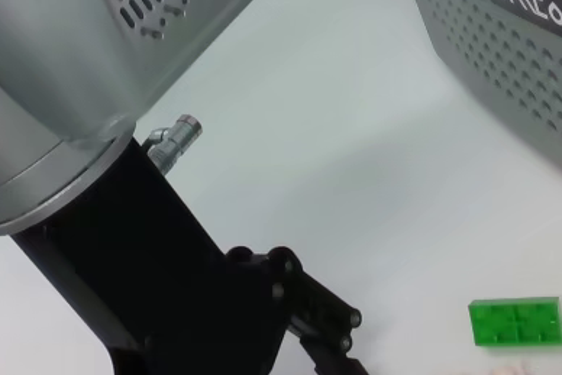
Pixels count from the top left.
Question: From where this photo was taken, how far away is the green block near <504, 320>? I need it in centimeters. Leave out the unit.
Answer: 33.4

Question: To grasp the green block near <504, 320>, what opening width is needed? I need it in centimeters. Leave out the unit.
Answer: 1.6

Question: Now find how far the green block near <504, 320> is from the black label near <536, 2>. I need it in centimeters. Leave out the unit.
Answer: 12.0

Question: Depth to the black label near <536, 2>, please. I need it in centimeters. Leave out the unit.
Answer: 32.0

